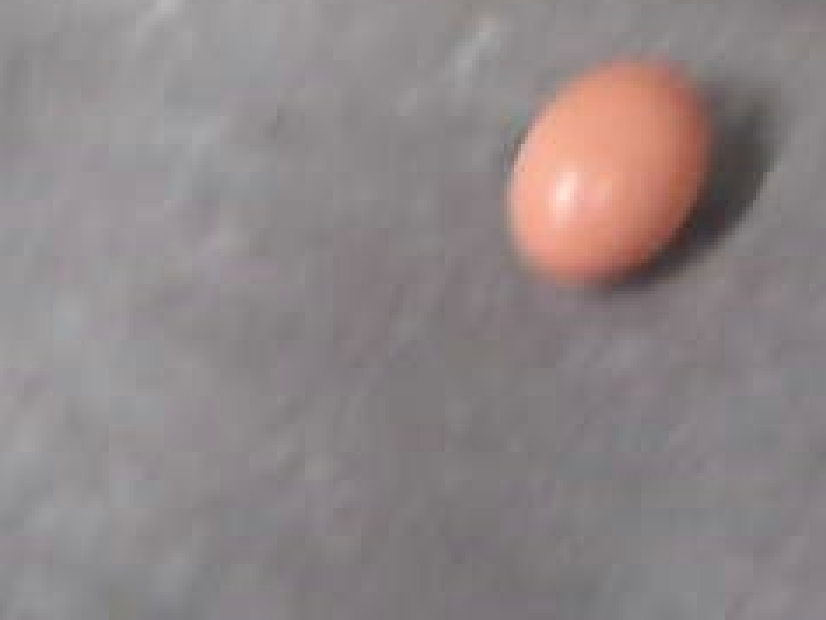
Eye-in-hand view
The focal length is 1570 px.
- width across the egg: 46 mm.
